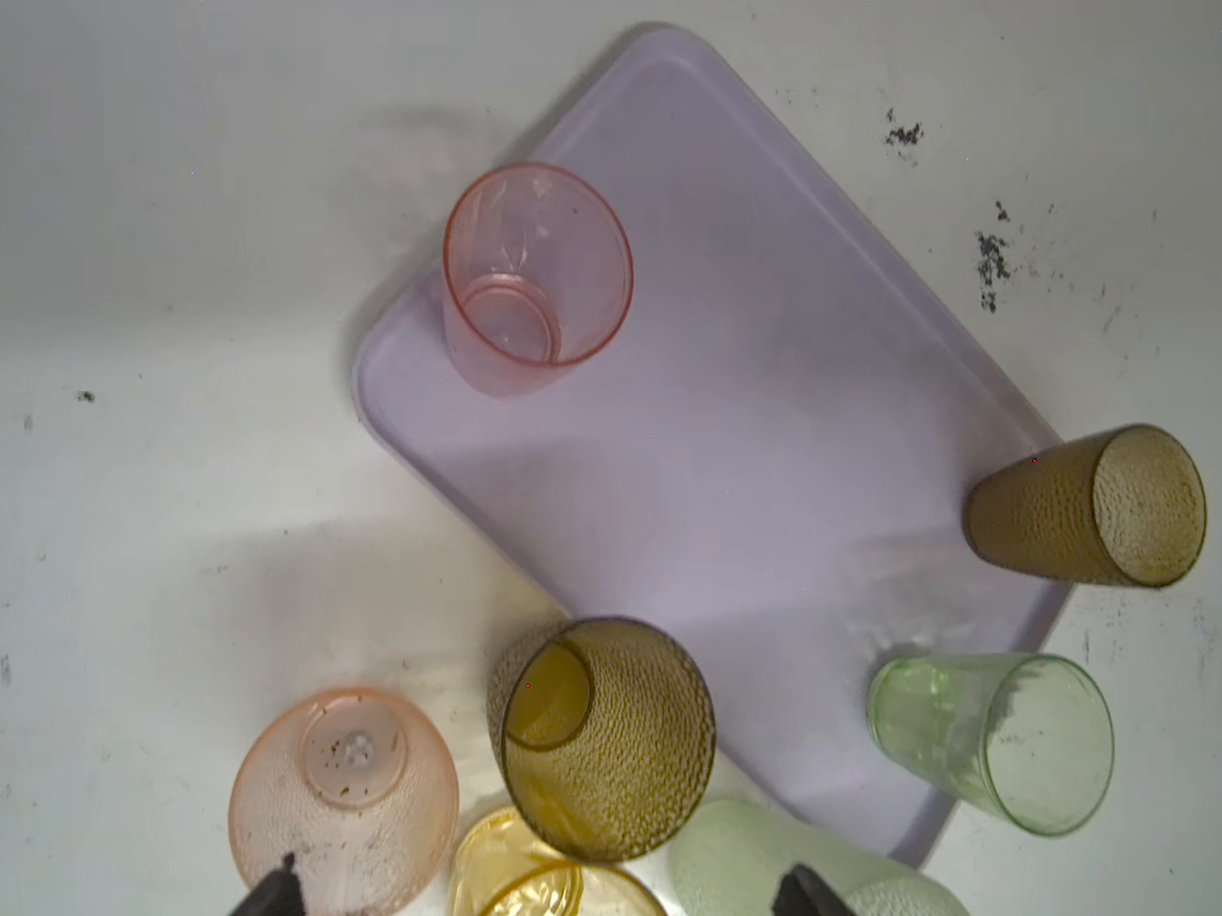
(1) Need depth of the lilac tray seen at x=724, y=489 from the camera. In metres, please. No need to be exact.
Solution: 0.34 m.
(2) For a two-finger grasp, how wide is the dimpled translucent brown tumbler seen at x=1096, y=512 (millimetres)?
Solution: I'd estimate 65 mm.
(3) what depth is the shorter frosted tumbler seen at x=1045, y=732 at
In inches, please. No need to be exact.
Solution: I'd estimate 12 in.
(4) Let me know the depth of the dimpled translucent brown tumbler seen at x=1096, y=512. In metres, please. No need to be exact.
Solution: It's 0.29 m away.
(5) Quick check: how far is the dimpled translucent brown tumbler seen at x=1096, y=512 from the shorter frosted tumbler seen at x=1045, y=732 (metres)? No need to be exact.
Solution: About 0.10 m, straight-line.
